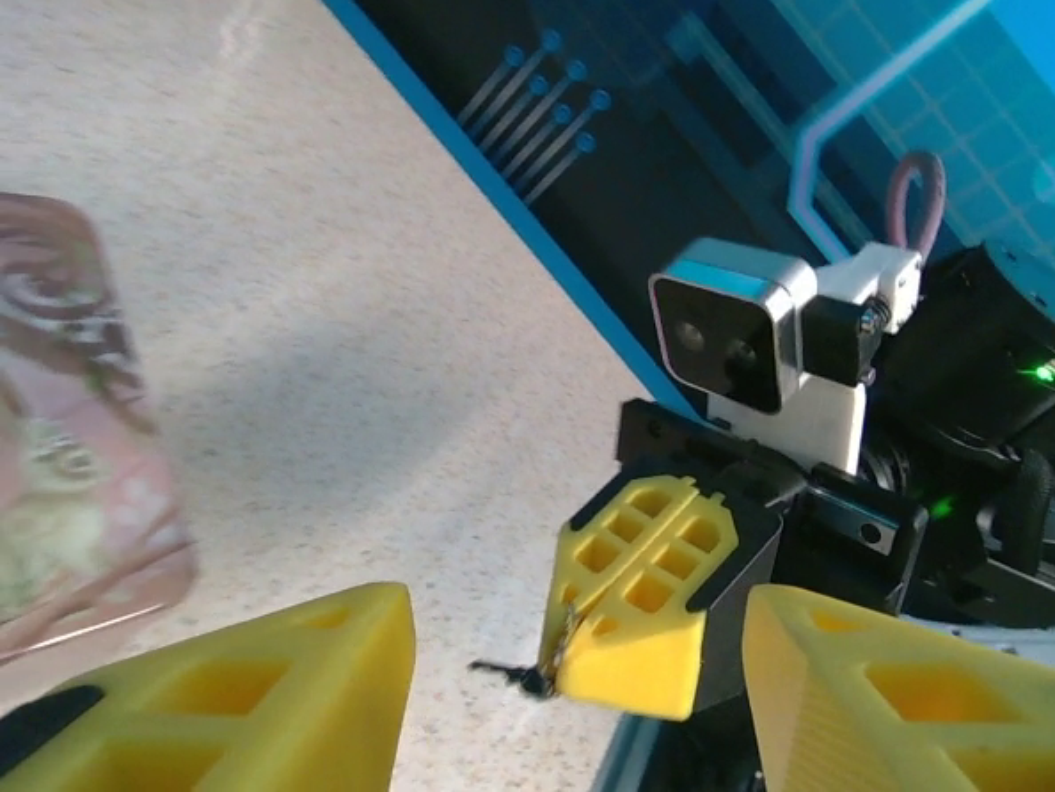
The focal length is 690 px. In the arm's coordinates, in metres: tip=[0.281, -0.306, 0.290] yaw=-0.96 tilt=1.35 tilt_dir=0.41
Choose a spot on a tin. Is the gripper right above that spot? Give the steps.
Tin: at (70, 457)
Spot straight below the gripper: below the picture
Error right in the picture ~ -0.069 m
Error up in the picture ~ 0.102 m
Picture right, in the arm's axes = (cos(yaw), sin(yaw)) = (cos(-0.96), sin(-0.96)) = (0.574, -0.819)
Picture up, in the arm's axes = (-sin(yaw), cos(yaw)) = (0.819, 0.574)
Move = error right * picture right + error up * picture up = -0.069 * (0.574, -0.819) + 0.102 * (0.819, 0.574) = (0.044, 0.115) m
Target = tip + move = (0.281, -0.306) + (0.044, 0.115) = (0.325, -0.191) m
Distance to move = sqrt(0.044**2 + 0.115**2) = 0.123 m
Lined up (within 0.02 m)? 0.123 >= 0.02, so no
